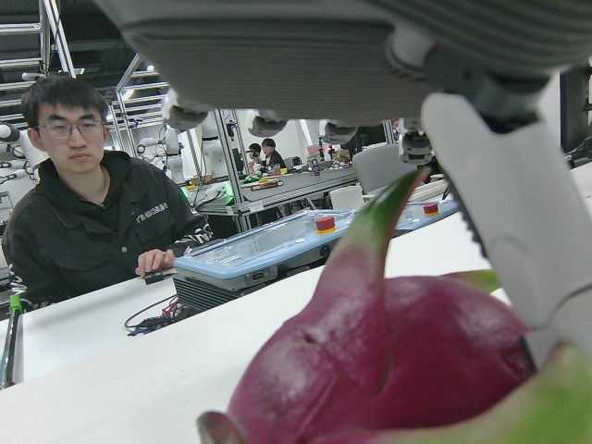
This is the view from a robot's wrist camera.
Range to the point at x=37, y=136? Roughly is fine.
~1.08 m

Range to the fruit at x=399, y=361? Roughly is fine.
~0.09 m

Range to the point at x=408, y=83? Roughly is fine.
~0.09 m

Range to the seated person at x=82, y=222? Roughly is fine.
~1.14 m

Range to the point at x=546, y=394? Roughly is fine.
~0.07 m

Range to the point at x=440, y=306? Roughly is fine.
~0.10 m

